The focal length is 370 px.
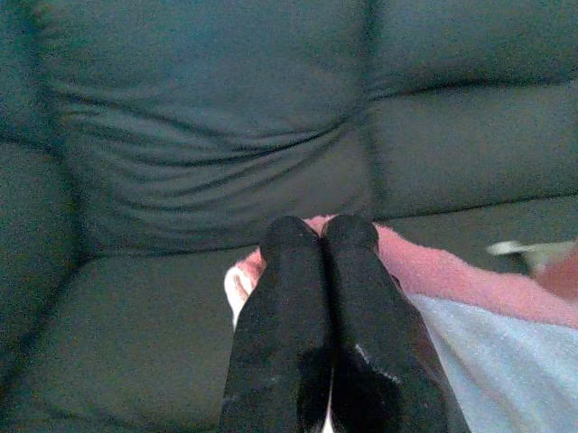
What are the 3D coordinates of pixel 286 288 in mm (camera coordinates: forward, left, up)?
(66, 1, -13)

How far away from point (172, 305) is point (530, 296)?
42.2 cm

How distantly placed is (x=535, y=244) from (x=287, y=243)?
24.98 inches

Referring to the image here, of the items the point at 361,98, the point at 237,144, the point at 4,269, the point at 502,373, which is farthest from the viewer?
the point at 361,98

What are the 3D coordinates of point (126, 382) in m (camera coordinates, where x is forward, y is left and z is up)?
(0.361, 0.164, -0.164)

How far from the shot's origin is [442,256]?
10.8 cm

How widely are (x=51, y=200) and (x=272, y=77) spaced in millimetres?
359

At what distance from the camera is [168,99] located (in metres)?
0.514

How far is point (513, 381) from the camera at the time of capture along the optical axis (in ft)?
0.301

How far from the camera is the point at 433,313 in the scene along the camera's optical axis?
0.322ft

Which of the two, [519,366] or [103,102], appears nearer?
[519,366]

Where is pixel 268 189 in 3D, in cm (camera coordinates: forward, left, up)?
(57.9, 3.8, 4.2)

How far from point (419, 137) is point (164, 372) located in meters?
0.571

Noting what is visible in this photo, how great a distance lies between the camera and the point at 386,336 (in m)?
0.058

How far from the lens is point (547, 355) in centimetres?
9.3

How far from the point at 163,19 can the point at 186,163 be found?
19.3cm

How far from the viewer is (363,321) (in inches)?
2.35

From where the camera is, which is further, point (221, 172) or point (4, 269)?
point (221, 172)

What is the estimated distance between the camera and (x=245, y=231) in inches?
22.49

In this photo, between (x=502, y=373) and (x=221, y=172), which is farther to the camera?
(x=221, y=172)

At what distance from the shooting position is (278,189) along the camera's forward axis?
58.5 centimetres

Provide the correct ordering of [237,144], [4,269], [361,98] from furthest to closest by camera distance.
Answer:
[361,98] → [237,144] → [4,269]

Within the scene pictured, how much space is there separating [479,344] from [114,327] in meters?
0.424
